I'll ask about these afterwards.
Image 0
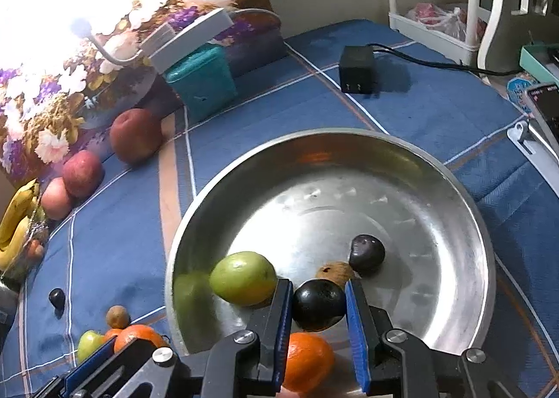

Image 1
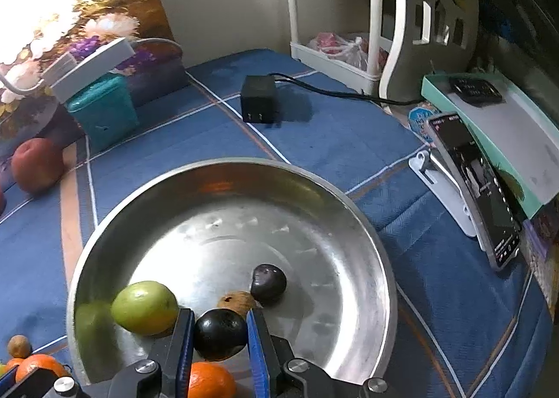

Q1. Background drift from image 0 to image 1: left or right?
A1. left

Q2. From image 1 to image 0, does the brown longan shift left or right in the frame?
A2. right

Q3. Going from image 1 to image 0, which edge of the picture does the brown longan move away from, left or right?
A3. left

